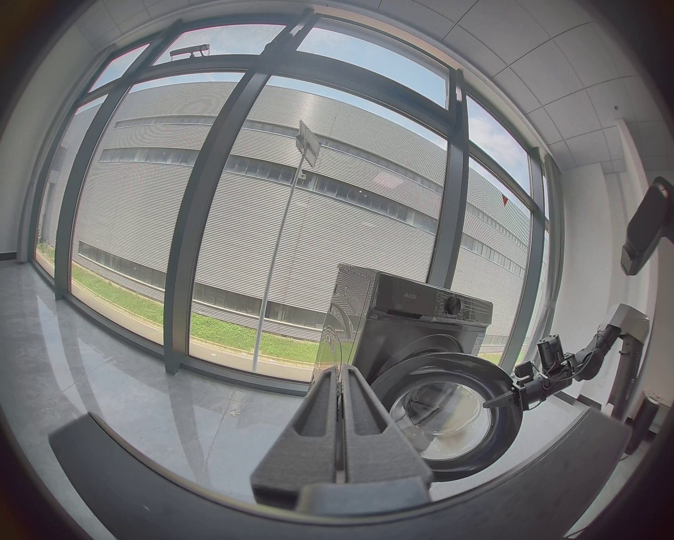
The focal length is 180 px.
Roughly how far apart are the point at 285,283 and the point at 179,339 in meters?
0.719

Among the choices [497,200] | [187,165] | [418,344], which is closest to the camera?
[418,344]

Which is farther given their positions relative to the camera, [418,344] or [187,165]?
[187,165]

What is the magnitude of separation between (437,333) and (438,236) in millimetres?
833

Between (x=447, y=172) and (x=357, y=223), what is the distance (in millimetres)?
844

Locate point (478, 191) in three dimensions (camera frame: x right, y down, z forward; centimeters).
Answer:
(119.7, -65.0, 121.5)

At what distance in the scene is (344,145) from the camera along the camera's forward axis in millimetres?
1000

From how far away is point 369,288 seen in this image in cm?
48.6

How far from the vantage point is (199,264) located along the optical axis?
89.5 centimetres

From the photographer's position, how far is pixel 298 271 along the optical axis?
1.007 metres

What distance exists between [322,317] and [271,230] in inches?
22.39

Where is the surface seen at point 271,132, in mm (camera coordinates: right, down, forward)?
(-385, -823, 906)

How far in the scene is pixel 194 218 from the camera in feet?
2.547

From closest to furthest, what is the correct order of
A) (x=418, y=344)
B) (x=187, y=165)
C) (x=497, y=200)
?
1. (x=418, y=344)
2. (x=187, y=165)
3. (x=497, y=200)

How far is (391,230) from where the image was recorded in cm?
109.6

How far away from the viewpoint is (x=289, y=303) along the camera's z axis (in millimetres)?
1009

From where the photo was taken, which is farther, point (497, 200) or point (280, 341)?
point (497, 200)

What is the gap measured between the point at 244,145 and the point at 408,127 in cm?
113.2

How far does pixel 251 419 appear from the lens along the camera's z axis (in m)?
0.698

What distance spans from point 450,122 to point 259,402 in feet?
7.568

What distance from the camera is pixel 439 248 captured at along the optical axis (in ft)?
3.664

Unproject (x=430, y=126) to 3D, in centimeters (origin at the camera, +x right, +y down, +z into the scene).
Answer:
(73.1, -110.3, 108.5)

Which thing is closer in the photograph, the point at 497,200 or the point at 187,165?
the point at 187,165
